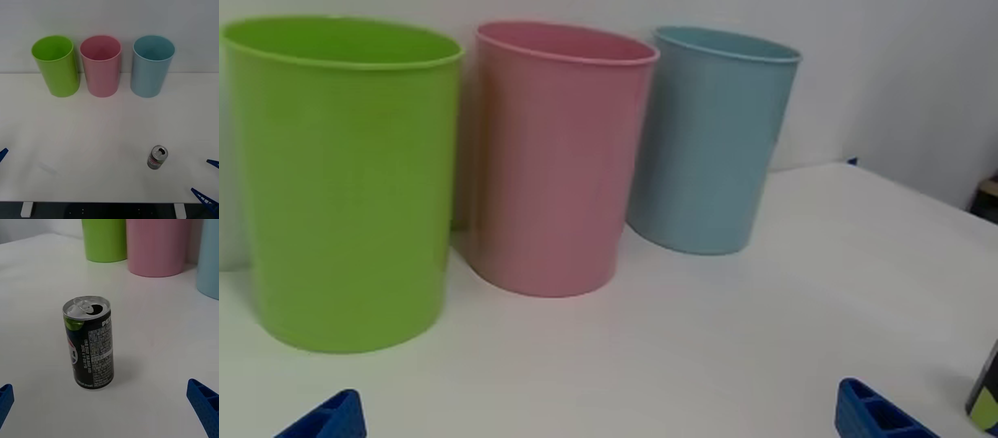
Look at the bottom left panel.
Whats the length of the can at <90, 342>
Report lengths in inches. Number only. 4.4
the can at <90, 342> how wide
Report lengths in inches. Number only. 2.0
